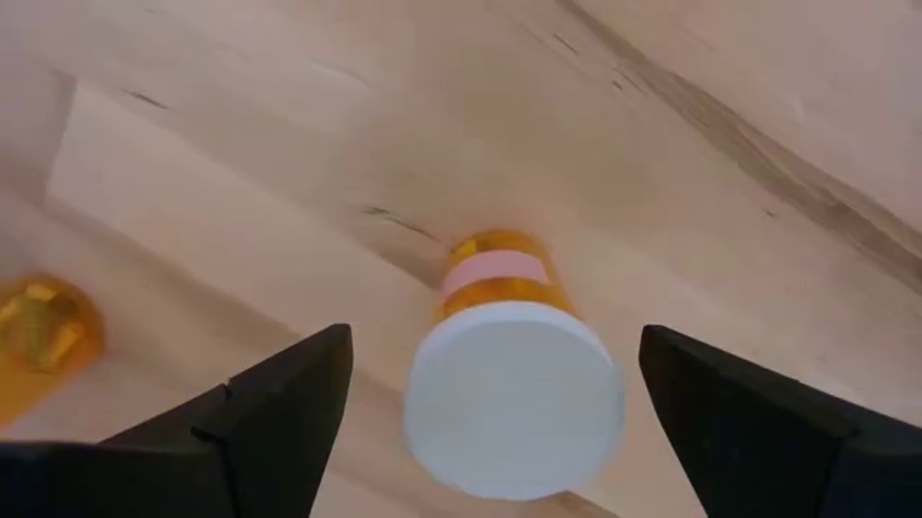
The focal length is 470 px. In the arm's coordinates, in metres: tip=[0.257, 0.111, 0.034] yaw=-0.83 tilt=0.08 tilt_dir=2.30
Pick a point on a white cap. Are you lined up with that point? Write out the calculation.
White cap: pixel (513, 417)
Where the gripper would land: (503, 341)
Gap right in the image ≈ 0.002 m
Gap up in the image ≈ -0.005 m
Image right, in the arm's axes = (cos(yaw), sin(yaw)) = (cos(-0.83), sin(-0.83)) = (0.675, -0.738)
Image up, in the arm's axes = (-sin(yaw), cos(yaw)) = (0.738, 0.675)
Move = gap right × image right + gap up × image up = 0.002 × (0.675, -0.738) + (-0.005) × (0.738, 0.675) = (-0.002, -0.005) m
Target = tip + move = (0.257, 0.111) + (-0.002, -0.005) = (0.255, 0.106) m
Length of the move = √((-0.002)² + (-0.005)²) = 0.005 m
Lined up (within 0.02 m)? 0.005 < 0.02, so yes
